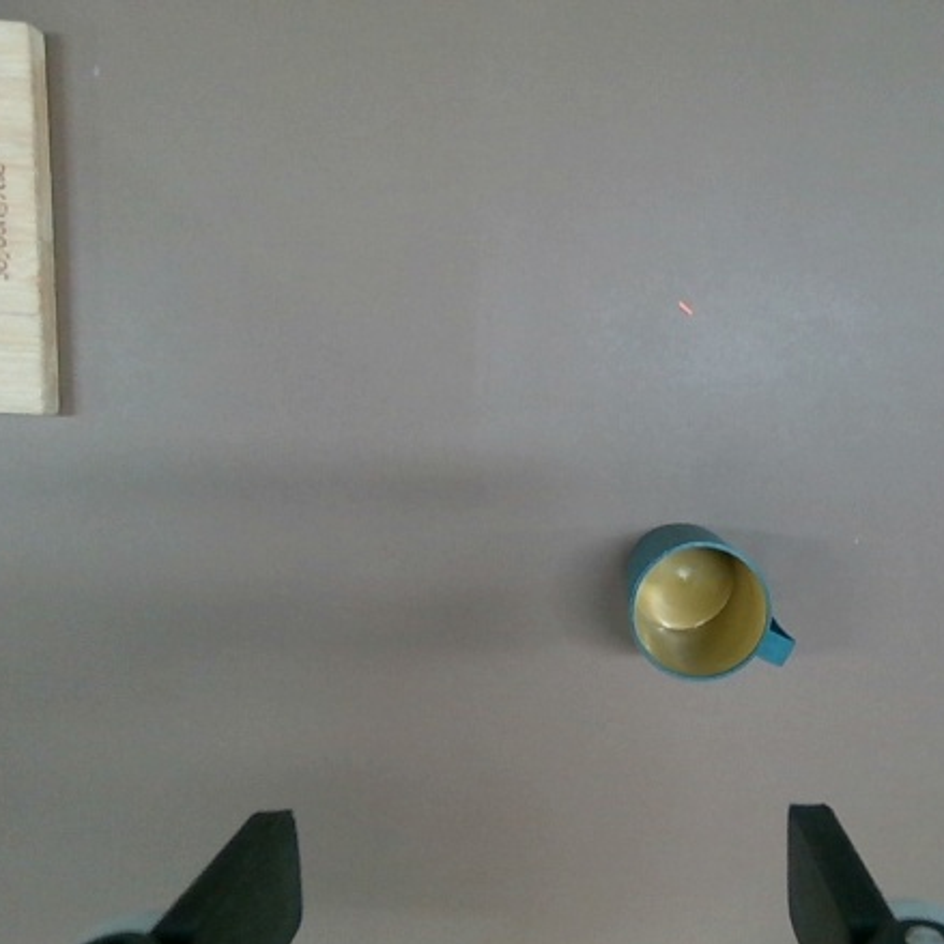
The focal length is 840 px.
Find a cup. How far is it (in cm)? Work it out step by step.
Position in the image: (702, 613)
Edge pixels: (692, 526), (721, 676)
Apparent span = √((721 - 692)² + (676 - 526)²) = 153 px
True span ≈ 9.6 cm
Depth = focal length · true span / apparent span = 840 · 9.6 / 153 = 52.7 cm
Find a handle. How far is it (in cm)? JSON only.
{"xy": [777, 644], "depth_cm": 49.7}
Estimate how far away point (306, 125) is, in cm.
52.9
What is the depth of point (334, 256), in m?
0.541
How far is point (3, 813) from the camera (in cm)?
59.2
